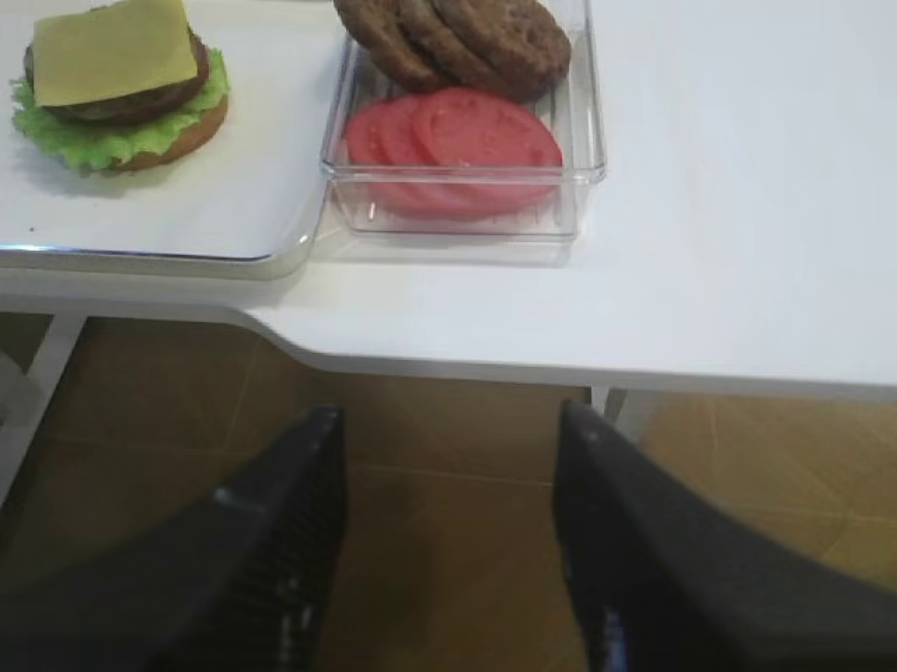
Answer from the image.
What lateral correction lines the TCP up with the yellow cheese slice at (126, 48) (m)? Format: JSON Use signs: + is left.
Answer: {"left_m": 0.174}
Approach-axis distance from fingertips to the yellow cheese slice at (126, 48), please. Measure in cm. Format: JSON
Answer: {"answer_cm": 29.8}
